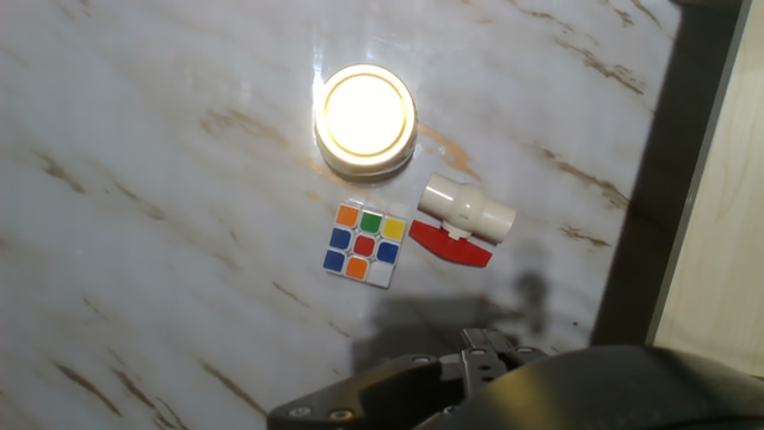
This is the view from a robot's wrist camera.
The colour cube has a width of 2.1 inches.
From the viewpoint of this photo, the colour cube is 16.3 inches away.
